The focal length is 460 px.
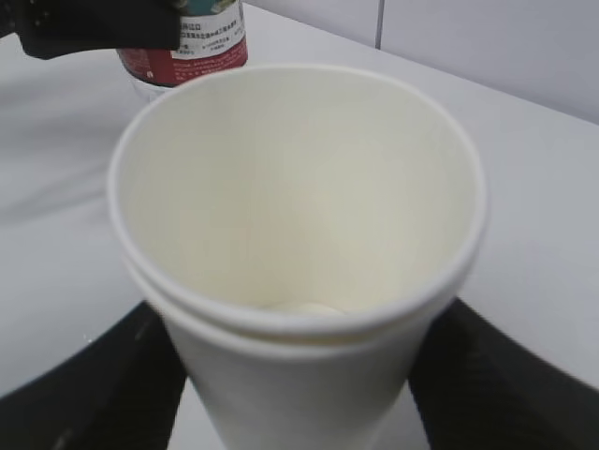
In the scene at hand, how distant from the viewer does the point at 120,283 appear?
23.2 cm

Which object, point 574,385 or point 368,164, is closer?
point 574,385

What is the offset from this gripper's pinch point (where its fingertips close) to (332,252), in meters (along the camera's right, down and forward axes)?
(0.010, -0.012, 0.015)

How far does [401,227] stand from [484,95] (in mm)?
327

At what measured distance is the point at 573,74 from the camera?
36.1cm

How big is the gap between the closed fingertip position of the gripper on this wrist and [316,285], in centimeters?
2.8

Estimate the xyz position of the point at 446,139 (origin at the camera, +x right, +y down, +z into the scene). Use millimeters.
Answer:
(28, -13, 88)

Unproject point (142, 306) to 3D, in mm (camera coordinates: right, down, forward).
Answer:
(-34, 21, 99)

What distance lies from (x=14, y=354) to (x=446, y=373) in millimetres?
191

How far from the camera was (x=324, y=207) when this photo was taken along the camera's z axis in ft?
0.414

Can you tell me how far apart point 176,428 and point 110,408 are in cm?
11.5

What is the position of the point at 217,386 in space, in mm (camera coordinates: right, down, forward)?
(-15, 33, 85)

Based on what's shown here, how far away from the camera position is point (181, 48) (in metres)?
0.211

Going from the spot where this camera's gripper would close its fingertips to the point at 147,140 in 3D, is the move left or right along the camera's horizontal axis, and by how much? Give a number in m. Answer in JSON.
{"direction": "left", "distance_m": 0.029}

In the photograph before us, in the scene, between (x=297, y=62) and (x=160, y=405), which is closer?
(x=160, y=405)

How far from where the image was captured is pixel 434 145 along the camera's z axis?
0.092m

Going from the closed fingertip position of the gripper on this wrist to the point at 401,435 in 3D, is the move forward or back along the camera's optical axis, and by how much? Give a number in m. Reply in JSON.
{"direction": "forward", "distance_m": 0.045}

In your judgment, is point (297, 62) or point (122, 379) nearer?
point (122, 379)

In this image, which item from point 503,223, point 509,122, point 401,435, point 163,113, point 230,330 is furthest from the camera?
point 509,122

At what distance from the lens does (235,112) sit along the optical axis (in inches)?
4.20

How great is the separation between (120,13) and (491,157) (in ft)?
0.787

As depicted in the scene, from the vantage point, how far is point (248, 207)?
12.5cm

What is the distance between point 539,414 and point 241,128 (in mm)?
81

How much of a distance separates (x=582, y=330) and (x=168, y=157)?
0.619 ft

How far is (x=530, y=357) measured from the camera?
3.19 inches

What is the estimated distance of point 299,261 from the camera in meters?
0.142

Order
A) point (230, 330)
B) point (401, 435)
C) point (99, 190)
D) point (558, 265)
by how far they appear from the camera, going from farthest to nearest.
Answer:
point (99, 190)
point (558, 265)
point (401, 435)
point (230, 330)
